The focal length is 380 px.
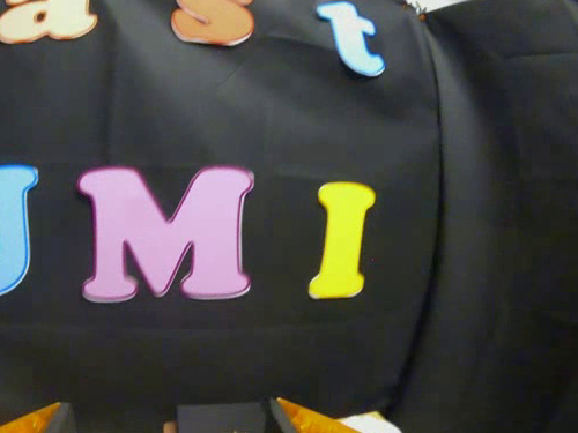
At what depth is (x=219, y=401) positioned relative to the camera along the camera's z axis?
80.5 cm

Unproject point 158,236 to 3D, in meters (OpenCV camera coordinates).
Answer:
(-0.263, 0.044, 0.738)

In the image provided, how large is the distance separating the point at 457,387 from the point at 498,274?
37.5 centimetres

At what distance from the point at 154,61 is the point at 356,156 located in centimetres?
51.5

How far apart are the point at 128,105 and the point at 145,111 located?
0.036 m

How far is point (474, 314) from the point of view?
94.0 cm

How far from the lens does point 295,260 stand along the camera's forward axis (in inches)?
33.64

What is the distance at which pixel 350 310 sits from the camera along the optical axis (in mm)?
924

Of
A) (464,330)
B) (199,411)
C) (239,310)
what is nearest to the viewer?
(199,411)

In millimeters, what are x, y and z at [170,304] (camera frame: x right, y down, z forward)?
(-247, 214, 754)

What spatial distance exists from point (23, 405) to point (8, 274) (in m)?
0.378

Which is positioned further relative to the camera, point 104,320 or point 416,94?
point 416,94

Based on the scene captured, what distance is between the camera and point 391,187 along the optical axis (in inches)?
37.39

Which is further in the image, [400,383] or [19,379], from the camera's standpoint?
[400,383]

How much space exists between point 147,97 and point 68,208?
0.309 meters

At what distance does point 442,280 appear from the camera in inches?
39.58

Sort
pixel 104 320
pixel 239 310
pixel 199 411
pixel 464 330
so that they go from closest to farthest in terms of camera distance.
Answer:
pixel 199 411
pixel 104 320
pixel 239 310
pixel 464 330

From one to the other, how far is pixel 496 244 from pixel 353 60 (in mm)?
651

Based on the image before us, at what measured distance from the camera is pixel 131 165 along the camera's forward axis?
0.706m

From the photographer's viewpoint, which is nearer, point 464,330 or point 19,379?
point 19,379

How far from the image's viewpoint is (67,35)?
627 mm

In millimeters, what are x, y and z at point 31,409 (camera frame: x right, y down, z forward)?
(-568, 516, 617)

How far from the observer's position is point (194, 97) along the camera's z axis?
0.743 meters
